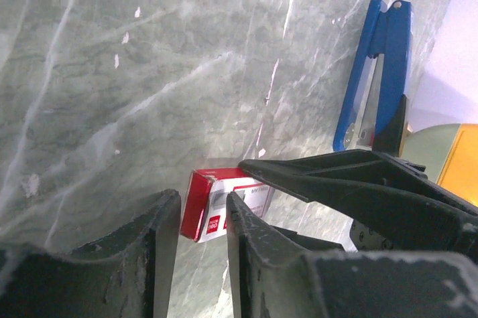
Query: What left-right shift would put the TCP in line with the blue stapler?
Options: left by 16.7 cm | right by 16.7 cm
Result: right by 16.7 cm
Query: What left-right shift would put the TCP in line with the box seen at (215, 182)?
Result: Right by 0.7 cm
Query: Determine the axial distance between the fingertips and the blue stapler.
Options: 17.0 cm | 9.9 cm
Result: 17.0 cm
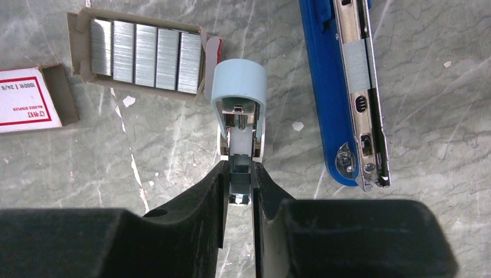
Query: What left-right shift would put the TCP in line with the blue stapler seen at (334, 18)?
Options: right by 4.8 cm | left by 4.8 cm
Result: right by 4.8 cm
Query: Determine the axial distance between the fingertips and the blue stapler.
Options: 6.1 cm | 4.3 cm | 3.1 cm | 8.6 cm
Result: 4.3 cm
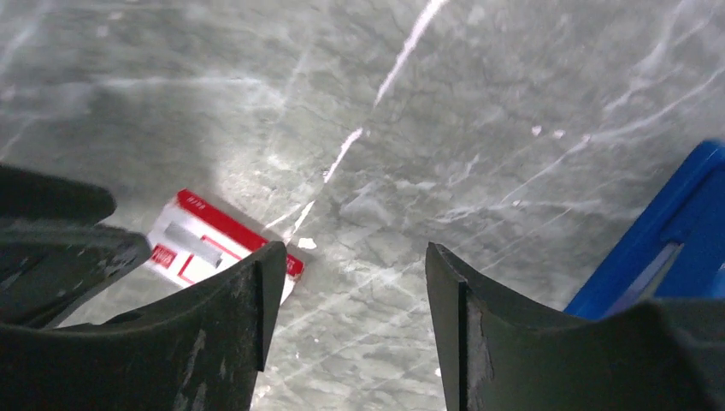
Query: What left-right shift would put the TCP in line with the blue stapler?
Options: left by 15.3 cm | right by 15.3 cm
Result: right by 15.3 cm
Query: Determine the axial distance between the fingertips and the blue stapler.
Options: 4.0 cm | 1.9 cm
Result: 1.9 cm
